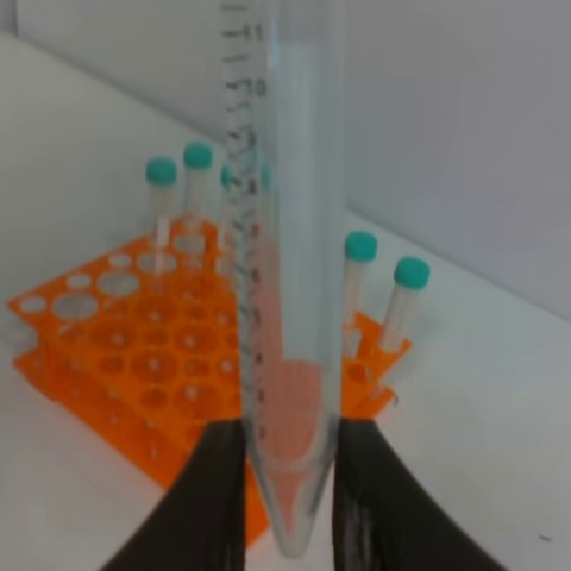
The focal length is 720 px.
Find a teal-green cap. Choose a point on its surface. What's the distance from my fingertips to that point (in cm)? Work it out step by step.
Where the fingertips would meet: at (281, 466), depth: about 12.0 cm
Teal-green cap: at (413, 273), depth: about 43.3 cm
Ahead = object depth - fingertip depth = 43.3 - 12.0 = 31.3 cm
Right of the fingertips: about 8.5 cm
Down from the fingertips: about -3.8 cm
Straight-line distance = sqrt(ahead^2 + right^2 + down^2) = sqrt(31.3^2 + 8.5^2 + (-3.8)^2) = 32.7 cm
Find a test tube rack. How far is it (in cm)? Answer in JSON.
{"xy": [136, 351], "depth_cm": 42.9}
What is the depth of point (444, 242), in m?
0.649
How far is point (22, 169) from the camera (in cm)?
66.5
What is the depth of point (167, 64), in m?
0.800
